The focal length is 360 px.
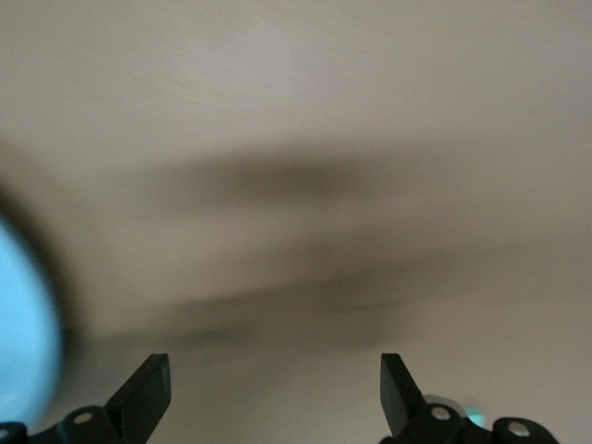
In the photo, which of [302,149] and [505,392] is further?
[505,392]

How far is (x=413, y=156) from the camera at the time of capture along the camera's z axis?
193 millimetres

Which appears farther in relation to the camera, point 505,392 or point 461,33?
point 505,392

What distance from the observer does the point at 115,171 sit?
0.605 feet

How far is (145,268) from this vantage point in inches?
7.86

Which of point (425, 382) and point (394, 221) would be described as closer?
point (394, 221)

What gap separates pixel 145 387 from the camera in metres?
0.127

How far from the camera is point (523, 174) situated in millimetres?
200

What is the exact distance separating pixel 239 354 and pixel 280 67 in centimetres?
16.5

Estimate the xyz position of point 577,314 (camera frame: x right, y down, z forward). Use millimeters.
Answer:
(178, 57, 227)

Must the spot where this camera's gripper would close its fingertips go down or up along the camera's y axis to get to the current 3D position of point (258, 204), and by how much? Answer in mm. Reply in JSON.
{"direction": "up", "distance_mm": 74}

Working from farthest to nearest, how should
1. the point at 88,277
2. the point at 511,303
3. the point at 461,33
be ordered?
the point at 511,303, the point at 88,277, the point at 461,33

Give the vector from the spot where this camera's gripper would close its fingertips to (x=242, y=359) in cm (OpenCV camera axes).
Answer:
(-2.4, 2.0, 5.6)

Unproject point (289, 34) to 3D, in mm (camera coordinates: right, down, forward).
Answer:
(-4, -93, 173)

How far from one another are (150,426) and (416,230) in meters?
0.159

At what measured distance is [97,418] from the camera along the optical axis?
4.06 inches

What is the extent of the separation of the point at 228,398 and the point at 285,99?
18.4 cm

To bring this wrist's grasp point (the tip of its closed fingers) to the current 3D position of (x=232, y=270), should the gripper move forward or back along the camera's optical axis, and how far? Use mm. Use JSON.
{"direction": "forward", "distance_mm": 40}

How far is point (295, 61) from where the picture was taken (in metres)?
0.176

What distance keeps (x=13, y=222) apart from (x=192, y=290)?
0.099 meters

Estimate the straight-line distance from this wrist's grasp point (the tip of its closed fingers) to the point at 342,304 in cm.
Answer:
6.4

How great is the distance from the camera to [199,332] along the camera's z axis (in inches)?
8.39

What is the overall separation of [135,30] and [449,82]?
0.514 feet

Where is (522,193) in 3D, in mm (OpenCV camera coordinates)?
(127, -18, 203)

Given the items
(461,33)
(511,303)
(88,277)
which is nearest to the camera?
(461,33)

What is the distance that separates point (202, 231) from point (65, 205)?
0.072 meters

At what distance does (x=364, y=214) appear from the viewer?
0.656 ft
